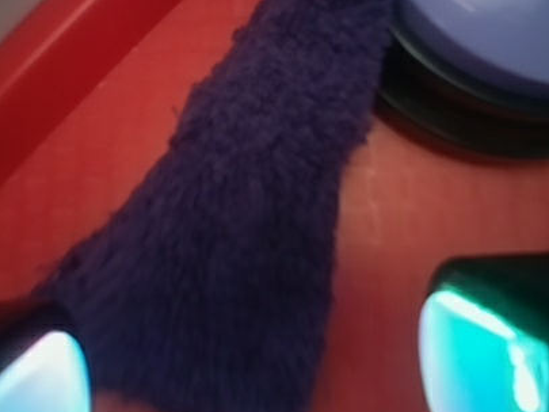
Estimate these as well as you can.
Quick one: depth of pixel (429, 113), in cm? 9.3 centimeters
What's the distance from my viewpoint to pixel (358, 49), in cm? 8.4 centimeters
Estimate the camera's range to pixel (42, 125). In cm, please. 11.1 centimeters
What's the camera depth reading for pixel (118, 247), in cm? 9.3 centimeters
